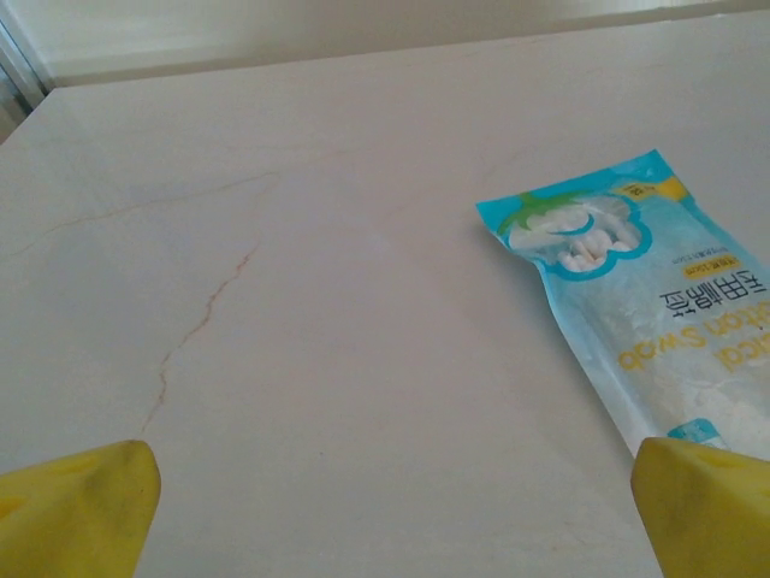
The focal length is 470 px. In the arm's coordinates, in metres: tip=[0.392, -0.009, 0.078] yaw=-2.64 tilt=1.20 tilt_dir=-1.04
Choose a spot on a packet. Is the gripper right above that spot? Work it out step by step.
Packet: at (650, 325)
Where the gripper would land: (410, 553)
Gap right in the image ≈ 0.088 m
Gap up in the image ≈ 0.066 m
Image right, in the arm's axes = (cos(yaw), sin(yaw)) = (cos(-2.64), sin(-2.64)) = (-0.877, -0.481)
Image up, in the arm's axes = (-sin(yaw), cos(yaw)) = (0.481, -0.877)
Move = gap right × image right + gap up × image up = 0.088 × (-0.877, -0.481) + 0.066 × (0.481, -0.877) = (-0.045, -0.100) m
Target = tip + move = (0.392, -0.009) + (-0.045, -0.100) = (0.347, -0.109) m
Distance to move = √((-0.045)² + (-0.100)²) = 0.110 m
Lined up (within 0.02 m)? 0.110 ≥ 0.02, so no
